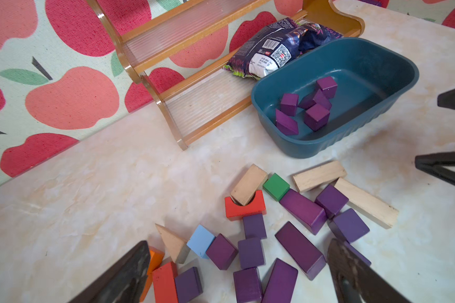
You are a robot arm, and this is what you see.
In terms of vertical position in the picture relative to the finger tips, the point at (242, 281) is further down.
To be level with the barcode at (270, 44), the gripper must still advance 35 cm.
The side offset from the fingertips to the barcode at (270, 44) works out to 7 cm right.
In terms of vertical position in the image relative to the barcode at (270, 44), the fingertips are further down.
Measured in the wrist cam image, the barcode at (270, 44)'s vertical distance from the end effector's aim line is 10 cm up.
